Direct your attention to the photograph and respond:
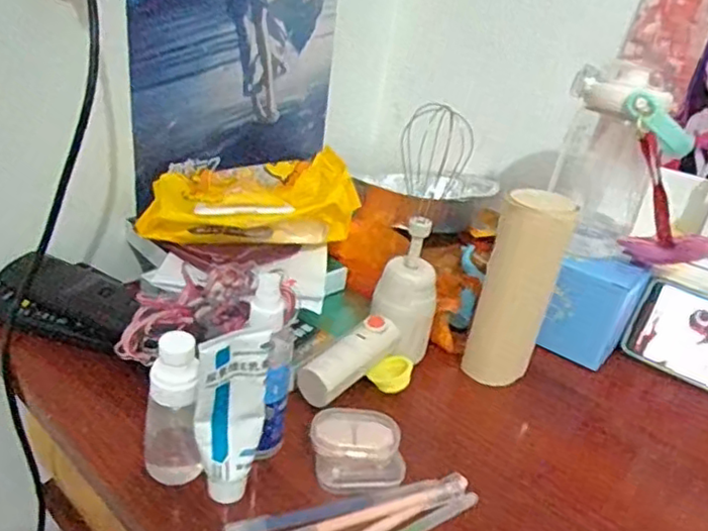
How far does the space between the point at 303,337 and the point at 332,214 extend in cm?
12.1

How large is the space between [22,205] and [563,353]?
512 millimetres

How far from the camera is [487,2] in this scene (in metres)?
0.754

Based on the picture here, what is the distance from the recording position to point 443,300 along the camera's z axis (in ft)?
1.984

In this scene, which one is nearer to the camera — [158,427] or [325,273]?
[158,427]

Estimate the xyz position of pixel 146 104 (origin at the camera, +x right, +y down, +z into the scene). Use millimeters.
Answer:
(-198, -154, 600)

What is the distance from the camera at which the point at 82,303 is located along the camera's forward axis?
53.2 cm

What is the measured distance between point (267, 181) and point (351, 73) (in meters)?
0.235

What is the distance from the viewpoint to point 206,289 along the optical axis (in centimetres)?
45.5

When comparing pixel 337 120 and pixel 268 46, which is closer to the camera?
pixel 268 46

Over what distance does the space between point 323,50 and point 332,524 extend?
0.541 m

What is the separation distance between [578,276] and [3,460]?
0.603 metres

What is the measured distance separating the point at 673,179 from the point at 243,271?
0.471 metres

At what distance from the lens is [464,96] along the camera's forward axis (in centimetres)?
80.2

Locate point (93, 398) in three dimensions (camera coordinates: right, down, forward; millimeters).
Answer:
(-208, 106, 499)

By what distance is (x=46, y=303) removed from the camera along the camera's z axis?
527 mm

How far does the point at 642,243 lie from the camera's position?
0.597 meters

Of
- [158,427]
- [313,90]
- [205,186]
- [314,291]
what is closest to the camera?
[158,427]

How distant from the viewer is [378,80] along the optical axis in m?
0.841

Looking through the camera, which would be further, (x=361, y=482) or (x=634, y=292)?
(x=634, y=292)

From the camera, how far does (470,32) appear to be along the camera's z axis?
30.45 inches

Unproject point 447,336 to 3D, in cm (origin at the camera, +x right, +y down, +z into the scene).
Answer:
(8.5, 6.5, 59.4)

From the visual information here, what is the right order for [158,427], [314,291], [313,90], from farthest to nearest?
[313,90] → [314,291] → [158,427]
